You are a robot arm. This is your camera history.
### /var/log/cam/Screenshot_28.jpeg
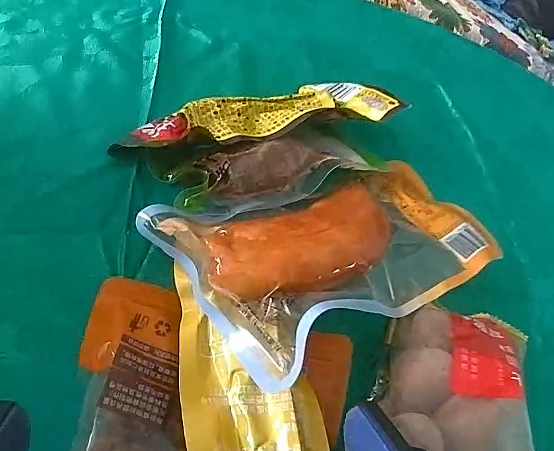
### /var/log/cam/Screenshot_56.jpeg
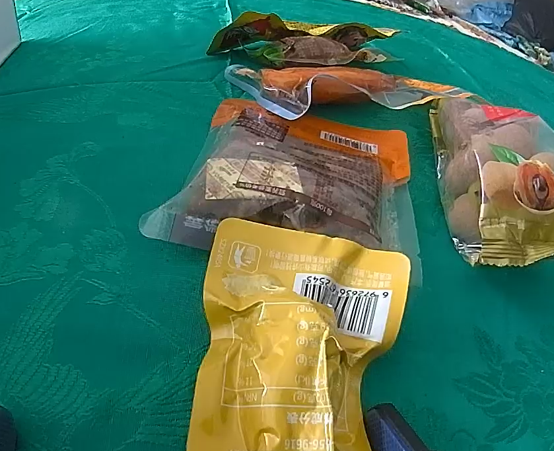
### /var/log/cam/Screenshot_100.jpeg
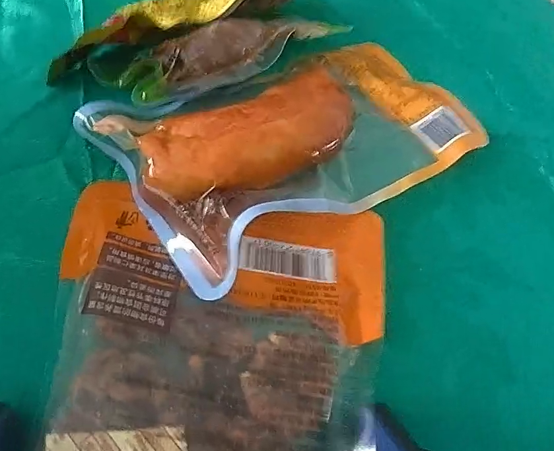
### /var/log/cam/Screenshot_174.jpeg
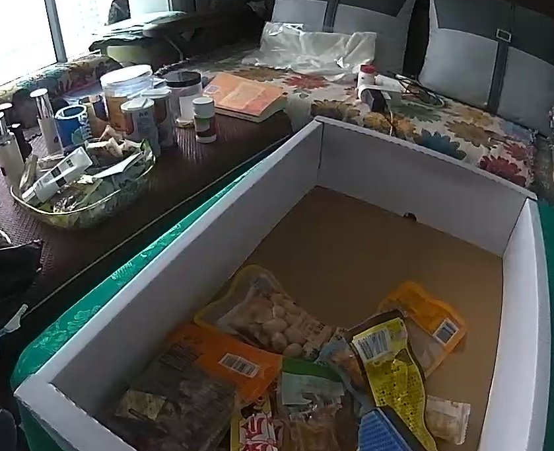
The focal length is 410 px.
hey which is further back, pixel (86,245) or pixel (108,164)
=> Between pixel (86,245) and pixel (108,164), the greater distance from the camera belongs to pixel (108,164).
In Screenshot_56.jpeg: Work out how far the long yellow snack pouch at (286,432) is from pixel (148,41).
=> The long yellow snack pouch at (286,432) and pixel (148,41) sit about 12.0 in from each other.
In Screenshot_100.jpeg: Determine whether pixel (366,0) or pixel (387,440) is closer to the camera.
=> Of pixel (366,0) and pixel (387,440), the shallower in depth is pixel (387,440).
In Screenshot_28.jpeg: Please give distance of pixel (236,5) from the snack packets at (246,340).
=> The distance of pixel (236,5) from the snack packets at (246,340) is about 11.9 in.
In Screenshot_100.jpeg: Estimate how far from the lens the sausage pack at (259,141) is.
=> The sausage pack at (259,141) is at a depth of 5.1 in.
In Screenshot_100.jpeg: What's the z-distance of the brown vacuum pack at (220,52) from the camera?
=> The photo places the brown vacuum pack at (220,52) at a depth of 5.8 in.
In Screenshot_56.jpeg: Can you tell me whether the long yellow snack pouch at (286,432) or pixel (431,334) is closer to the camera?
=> In the comparison between the long yellow snack pouch at (286,432) and pixel (431,334), the closer to the camera is the long yellow snack pouch at (286,432).
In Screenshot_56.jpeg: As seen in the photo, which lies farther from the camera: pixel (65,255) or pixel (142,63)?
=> Ranking pixel (65,255) and pixel (142,63) by depth, the farther comes out as pixel (142,63).
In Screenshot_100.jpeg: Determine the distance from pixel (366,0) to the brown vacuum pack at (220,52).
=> The segment joining pixel (366,0) and the brown vacuum pack at (220,52) has a length of 6.4 in.
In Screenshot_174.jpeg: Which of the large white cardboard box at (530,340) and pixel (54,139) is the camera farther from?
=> Of the two, the large white cardboard box at (530,340) and pixel (54,139), the farther is pixel (54,139).
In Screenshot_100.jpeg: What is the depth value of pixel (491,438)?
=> The camera depth at pixel (491,438) is 4.4 in.
